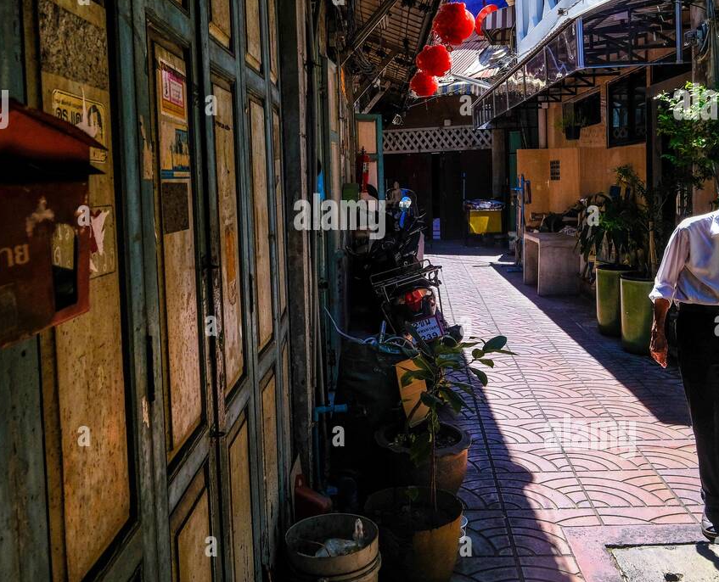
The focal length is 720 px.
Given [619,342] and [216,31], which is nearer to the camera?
[216,31]

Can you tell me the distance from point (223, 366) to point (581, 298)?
40.9 feet

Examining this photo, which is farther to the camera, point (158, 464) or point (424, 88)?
point (424, 88)

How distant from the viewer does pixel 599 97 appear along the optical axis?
47.9 ft

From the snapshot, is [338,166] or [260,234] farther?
[338,166]

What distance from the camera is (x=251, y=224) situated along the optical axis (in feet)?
11.9

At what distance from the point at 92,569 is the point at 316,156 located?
5.08 m

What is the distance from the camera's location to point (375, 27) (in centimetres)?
1156

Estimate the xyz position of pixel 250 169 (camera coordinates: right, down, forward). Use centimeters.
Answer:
(-56, -63, 367)

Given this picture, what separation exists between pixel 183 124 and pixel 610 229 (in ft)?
30.8

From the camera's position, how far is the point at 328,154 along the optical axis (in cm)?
840

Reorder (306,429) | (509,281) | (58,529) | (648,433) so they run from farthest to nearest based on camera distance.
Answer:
(509,281)
(648,433)
(306,429)
(58,529)

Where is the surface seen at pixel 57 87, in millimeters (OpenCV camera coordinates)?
(-610, -411, 1412)

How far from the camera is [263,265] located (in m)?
4.16

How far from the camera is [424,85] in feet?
39.2

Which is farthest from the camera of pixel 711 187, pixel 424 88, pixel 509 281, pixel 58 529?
pixel 509 281

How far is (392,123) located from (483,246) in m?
6.07

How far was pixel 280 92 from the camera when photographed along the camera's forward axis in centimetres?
508

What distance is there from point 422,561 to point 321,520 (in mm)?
721

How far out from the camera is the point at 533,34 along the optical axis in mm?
18922

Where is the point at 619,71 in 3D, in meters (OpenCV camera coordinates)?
(4.64, -3.93, 12.77)

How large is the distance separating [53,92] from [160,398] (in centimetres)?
93

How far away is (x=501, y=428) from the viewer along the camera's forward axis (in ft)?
23.3
